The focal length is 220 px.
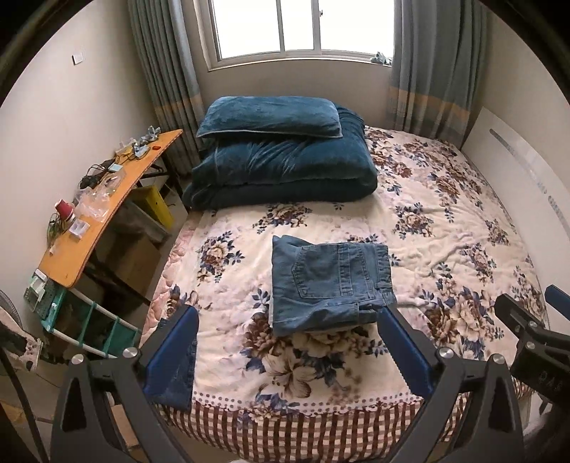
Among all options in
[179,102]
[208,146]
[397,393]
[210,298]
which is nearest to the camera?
[397,393]

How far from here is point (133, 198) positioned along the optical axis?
129.2cm

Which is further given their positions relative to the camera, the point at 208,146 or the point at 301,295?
the point at 208,146

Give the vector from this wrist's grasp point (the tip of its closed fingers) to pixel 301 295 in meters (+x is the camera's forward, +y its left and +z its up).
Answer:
(0.362, -0.035, -0.086)

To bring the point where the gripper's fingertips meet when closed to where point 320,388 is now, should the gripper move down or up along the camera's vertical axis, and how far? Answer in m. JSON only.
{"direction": "down", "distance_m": 0.353}

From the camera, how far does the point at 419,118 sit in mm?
1310

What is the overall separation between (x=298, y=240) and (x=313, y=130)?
1.965 ft

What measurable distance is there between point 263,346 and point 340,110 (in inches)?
50.03

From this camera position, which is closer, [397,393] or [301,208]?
[397,393]

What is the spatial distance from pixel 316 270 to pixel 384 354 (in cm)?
32.4

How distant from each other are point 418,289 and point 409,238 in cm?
23.0

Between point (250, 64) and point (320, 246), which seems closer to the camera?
point (320, 246)

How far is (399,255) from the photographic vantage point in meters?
0.735

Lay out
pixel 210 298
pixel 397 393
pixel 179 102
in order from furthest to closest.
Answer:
1. pixel 179 102
2. pixel 210 298
3. pixel 397 393

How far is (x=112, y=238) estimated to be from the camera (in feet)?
4.028

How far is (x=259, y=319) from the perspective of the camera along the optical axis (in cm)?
62.2

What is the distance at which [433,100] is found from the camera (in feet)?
3.805

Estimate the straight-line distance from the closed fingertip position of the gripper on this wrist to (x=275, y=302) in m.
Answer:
0.366

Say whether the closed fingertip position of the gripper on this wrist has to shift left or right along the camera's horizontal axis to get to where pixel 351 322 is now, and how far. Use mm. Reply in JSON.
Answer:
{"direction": "right", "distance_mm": 146}

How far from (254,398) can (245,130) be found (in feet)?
3.317

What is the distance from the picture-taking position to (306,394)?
0.478 m

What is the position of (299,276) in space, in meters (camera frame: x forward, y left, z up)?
(0.503, -0.030, -0.078)

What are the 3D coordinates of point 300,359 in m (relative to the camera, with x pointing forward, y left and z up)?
(0.542, -0.038, -0.323)

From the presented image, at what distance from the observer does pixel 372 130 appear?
4.339ft

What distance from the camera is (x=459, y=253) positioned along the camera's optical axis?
2.343 feet

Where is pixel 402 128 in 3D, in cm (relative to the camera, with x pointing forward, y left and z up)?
(142.7, -94.5, 93.1)

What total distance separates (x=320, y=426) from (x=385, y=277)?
0.426m
